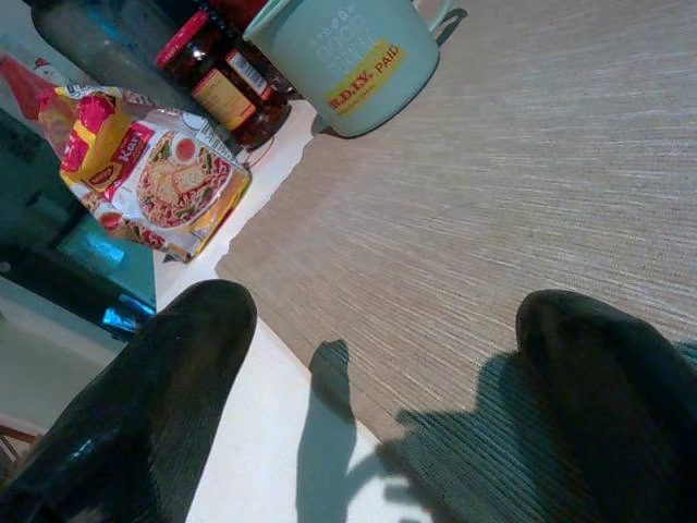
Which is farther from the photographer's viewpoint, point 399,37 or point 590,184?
point 399,37

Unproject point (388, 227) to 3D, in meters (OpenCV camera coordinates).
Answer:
(0.014, -0.014, 0.180)

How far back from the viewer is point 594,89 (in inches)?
5.70

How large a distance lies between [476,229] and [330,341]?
0.064m

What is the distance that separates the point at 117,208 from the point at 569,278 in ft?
0.992

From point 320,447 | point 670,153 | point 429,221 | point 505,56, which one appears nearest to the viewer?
point 670,153

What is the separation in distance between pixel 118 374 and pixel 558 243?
105 mm

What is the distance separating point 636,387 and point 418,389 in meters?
0.064

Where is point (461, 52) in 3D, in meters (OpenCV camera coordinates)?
(0.056, -0.109, 0.232)

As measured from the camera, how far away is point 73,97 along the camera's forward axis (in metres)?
0.301

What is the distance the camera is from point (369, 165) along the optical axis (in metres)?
0.226

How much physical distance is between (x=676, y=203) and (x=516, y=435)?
0.212ft

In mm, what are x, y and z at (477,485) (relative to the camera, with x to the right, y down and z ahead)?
(26, 48, 96)

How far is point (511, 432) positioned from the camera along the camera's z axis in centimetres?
9.8

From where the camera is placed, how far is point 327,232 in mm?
215

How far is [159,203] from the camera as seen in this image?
32.0 centimetres

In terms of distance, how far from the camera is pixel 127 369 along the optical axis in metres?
0.064

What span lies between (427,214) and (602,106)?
0.214 feet

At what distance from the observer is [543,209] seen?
0.422 feet

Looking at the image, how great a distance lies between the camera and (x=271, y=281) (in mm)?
223

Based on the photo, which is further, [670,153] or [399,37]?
[399,37]

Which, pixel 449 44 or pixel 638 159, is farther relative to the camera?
pixel 449 44

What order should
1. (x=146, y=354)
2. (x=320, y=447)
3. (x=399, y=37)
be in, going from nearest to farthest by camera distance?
(x=146, y=354), (x=320, y=447), (x=399, y=37)
